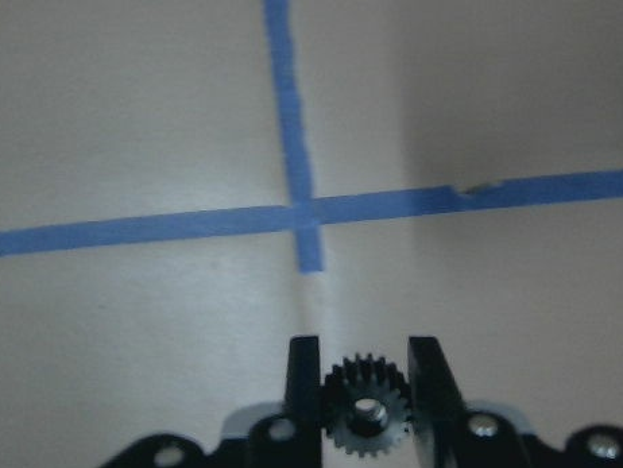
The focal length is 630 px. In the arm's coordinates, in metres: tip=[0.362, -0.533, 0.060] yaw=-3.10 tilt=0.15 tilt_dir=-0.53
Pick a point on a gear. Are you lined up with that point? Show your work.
Gear: pixel (366, 393)
Going straight down, the gripper lands at: (363, 376)
Gap right in the picture ≈ 0.002 m
Gap up in the picture ≈ 0.003 m
Picture right, in the arm's axes = (cos(yaw), sin(yaw)) = (cos(-3.10), sin(-3.10)) = (-0.999, -0.042)
Picture up, in the arm's axes = (-sin(yaw), cos(yaw)) = (0.042, -0.999)
Move = gap right × picture right + gap up × picture up = 0.002 × (-0.999, -0.042) + 0.003 × (0.042, -0.999) = (-0.002, -0.003) m
Goal = tip + move = (0.362, -0.533) + (-0.002, -0.003) = (0.360, -0.536) m
Length of the move = √((-0.002)² + (-0.003)²) = 0.004 m
Lined up (within 0.02 m)? 0.004 < 0.02, so yes
